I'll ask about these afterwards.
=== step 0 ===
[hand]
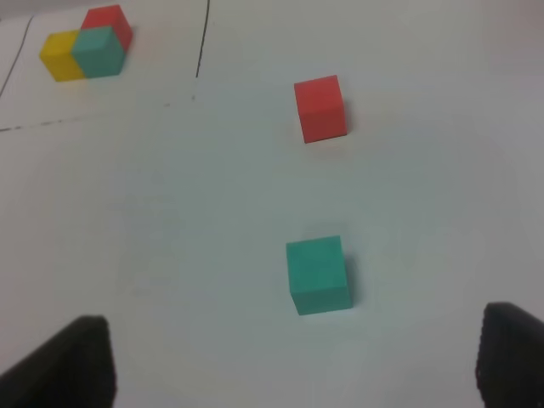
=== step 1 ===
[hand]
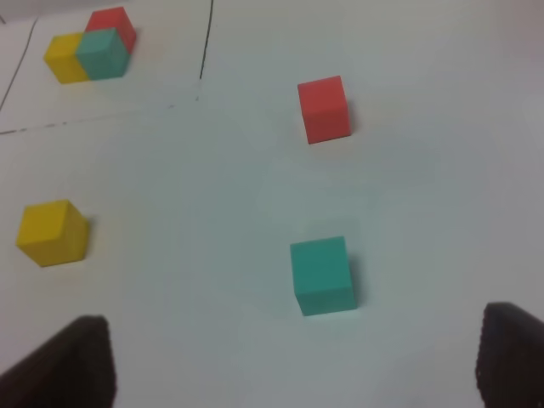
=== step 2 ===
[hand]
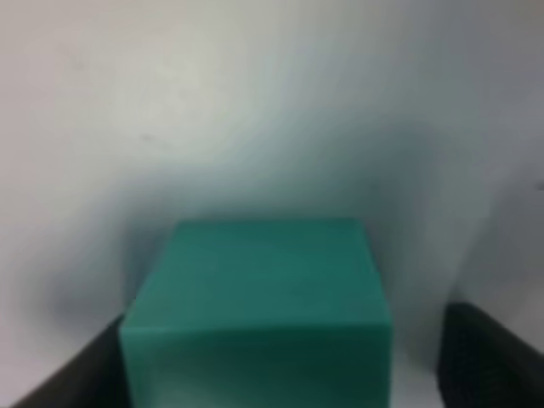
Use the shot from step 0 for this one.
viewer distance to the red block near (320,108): 44.6 centimeters.
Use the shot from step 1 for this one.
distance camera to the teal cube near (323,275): 34.9 centimeters.
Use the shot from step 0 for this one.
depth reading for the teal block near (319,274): 34.9 centimeters.
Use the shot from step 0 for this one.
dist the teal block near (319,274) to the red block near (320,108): 16.4 centimeters.
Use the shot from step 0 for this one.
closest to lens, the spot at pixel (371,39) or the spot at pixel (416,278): The spot at pixel (416,278).
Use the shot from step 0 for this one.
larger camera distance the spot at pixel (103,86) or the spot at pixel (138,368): The spot at pixel (103,86).
